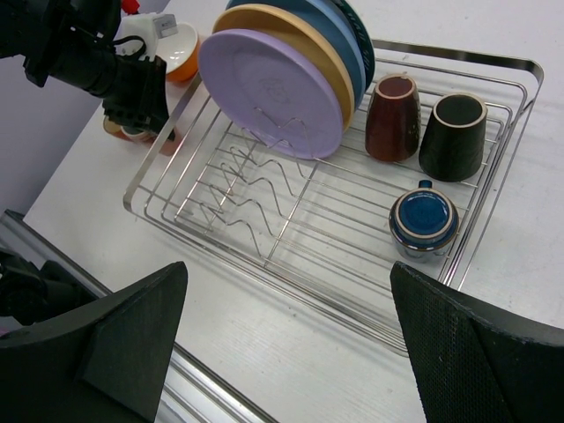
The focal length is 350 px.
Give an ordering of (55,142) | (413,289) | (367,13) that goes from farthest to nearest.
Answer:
1. (55,142)
2. (367,13)
3. (413,289)

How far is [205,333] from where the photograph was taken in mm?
464

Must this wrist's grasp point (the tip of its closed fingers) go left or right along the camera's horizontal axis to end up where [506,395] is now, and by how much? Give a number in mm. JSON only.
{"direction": "right", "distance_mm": 45}

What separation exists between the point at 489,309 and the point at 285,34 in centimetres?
32.8

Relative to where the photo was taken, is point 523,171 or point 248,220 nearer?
point 523,171

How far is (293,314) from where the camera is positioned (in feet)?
1.425

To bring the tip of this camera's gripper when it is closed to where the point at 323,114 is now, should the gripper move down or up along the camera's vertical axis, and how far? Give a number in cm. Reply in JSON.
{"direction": "up", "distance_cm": 13.3}

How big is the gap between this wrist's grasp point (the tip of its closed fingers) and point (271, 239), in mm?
331

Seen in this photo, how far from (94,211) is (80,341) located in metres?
0.615

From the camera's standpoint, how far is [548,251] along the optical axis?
366 millimetres

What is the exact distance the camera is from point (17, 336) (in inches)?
2.92

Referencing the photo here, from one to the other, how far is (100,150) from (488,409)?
73.4cm

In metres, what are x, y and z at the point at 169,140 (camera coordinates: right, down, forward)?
(-0.195, -0.125, 0.564)

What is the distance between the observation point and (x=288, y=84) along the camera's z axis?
15.59 inches

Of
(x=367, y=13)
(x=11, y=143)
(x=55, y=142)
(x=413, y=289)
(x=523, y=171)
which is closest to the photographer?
(x=413, y=289)

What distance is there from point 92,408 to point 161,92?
469 millimetres

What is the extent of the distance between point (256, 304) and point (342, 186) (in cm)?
19.4

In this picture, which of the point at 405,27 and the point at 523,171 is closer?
the point at 523,171

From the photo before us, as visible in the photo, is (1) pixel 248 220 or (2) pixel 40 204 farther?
(2) pixel 40 204

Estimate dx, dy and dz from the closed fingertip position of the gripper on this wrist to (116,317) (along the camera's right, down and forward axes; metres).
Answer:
(-0.044, 0.009, -0.059)

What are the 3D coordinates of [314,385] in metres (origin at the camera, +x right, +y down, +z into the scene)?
(0.029, 0.195, 0.399)

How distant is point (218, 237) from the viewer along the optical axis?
0.508 metres

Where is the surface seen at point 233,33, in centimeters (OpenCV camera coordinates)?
(-5.6, -18.3, 34.2)

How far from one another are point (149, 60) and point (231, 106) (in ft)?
0.392

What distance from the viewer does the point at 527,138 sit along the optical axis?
41.1 centimetres

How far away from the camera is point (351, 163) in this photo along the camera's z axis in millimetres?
477

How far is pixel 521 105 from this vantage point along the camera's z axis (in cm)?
42.3
